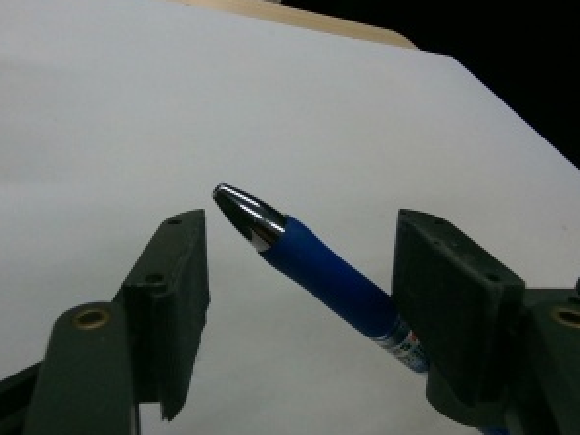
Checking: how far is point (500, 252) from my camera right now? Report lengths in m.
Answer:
0.312
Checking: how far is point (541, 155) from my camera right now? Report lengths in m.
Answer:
0.478
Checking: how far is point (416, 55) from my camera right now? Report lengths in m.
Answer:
0.525
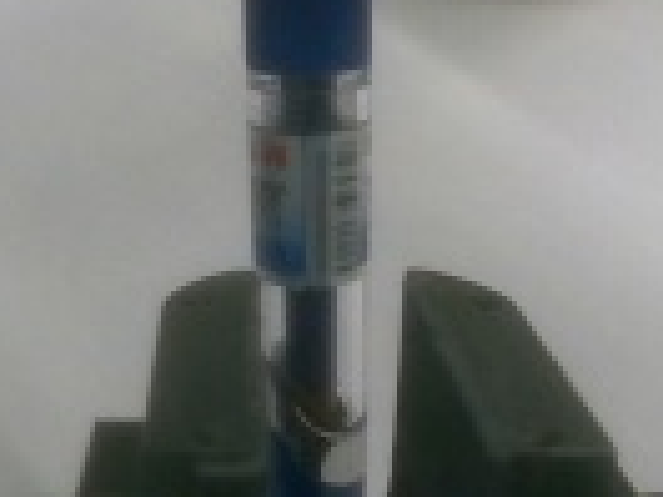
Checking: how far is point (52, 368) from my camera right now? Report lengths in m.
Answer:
0.213
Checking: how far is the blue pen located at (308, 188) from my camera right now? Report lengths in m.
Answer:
0.087
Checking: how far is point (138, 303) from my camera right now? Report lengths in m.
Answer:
0.225
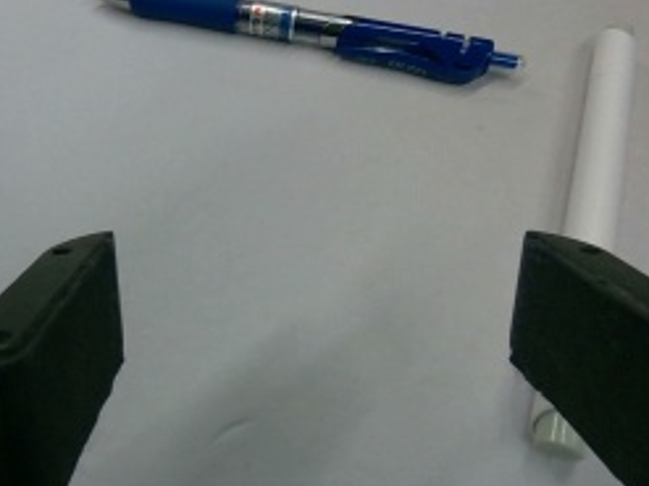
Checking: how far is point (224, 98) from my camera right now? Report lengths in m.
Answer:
0.186
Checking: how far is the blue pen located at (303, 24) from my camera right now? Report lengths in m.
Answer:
0.194
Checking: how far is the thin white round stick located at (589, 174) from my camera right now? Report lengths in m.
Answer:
0.178
